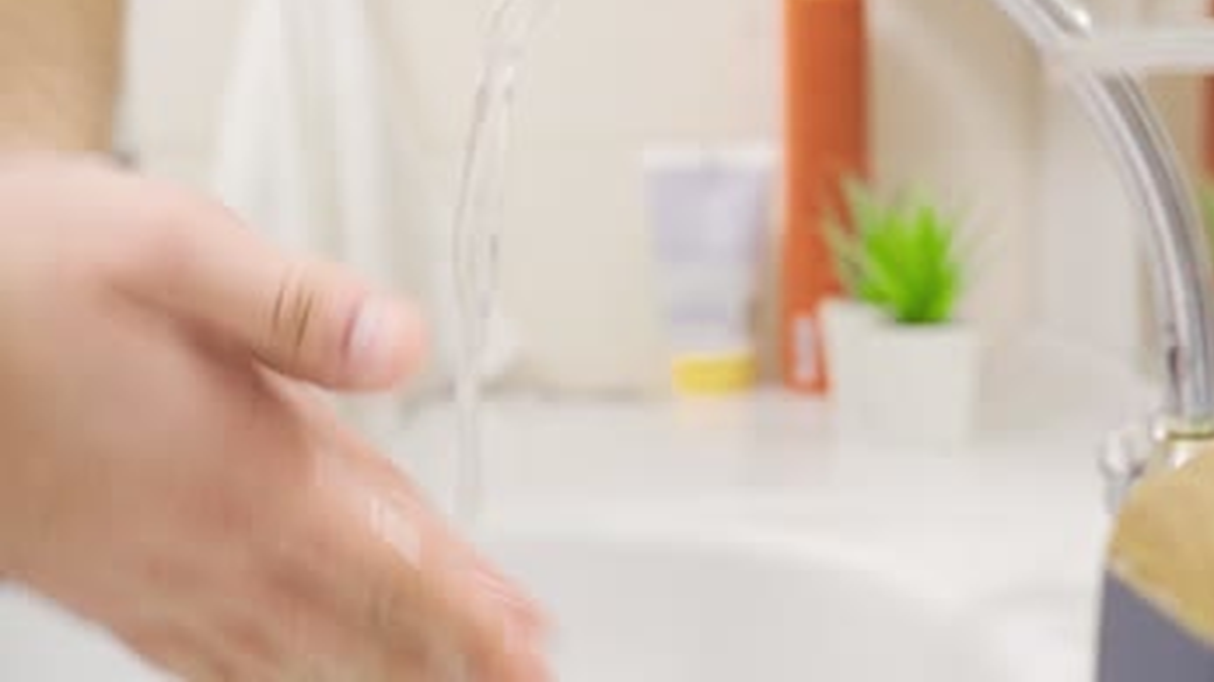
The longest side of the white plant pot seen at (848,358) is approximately 0.06 m.
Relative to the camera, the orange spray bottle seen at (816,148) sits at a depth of 1.33 m.
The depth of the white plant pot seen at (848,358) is 1.25 m.
